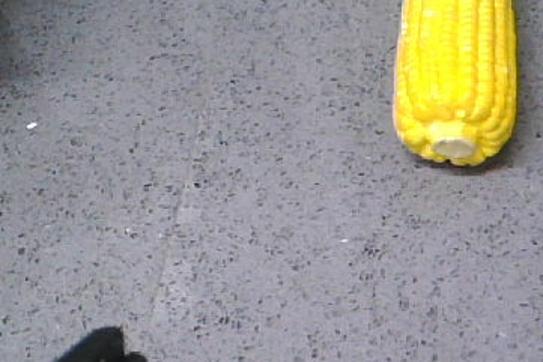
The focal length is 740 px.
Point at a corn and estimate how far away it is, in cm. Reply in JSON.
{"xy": [455, 104], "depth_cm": 29.0}
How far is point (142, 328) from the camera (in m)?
0.29
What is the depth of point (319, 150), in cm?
33.3
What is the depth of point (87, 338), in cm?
10.9
